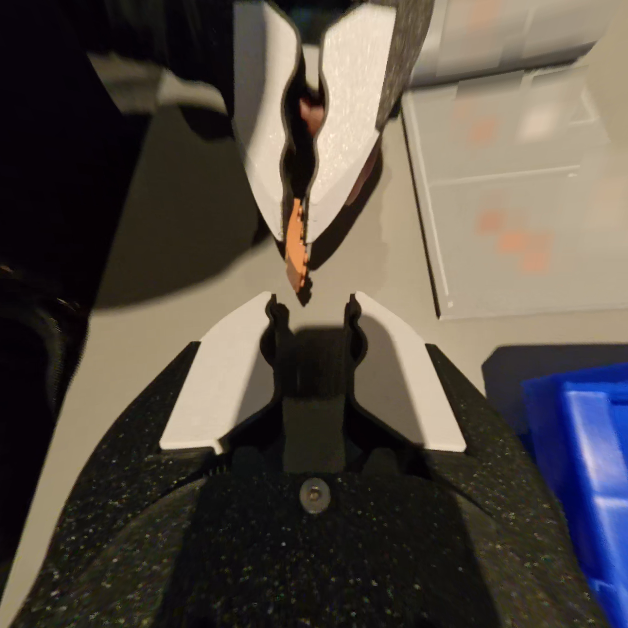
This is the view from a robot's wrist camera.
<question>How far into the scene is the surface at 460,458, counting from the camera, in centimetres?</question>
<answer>About 6.0cm</answer>
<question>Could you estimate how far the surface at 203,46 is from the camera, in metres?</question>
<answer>About 0.207m</answer>
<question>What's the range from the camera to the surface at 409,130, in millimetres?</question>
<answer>About 197mm</answer>
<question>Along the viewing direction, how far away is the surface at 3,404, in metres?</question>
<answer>About 0.148m</answer>
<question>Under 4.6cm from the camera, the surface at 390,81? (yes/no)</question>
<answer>No</answer>
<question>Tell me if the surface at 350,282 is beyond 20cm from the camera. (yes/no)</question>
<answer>No</answer>
